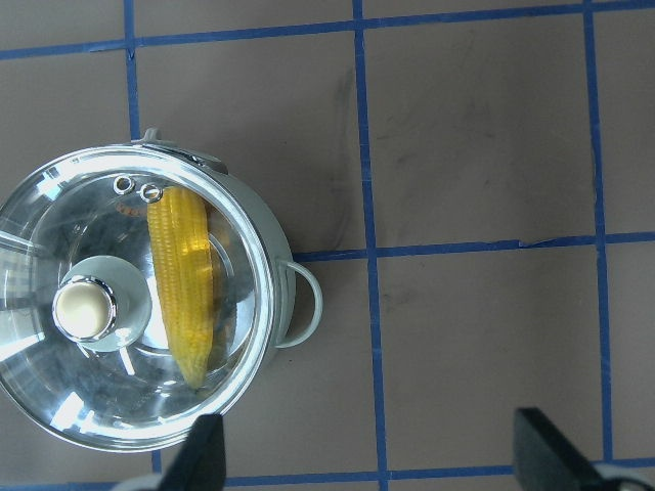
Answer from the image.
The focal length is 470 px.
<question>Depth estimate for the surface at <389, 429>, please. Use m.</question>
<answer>0.497 m.</answer>
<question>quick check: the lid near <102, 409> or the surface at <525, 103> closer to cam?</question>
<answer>The lid near <102, 409>.</answer>
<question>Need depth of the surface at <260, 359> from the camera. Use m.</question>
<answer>0.363 m.</answer>
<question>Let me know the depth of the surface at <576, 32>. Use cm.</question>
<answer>47.8 cm.</answer>
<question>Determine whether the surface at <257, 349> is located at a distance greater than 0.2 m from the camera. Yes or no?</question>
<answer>Yes.</answer>
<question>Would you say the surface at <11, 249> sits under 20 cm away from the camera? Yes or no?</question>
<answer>No.</answer>
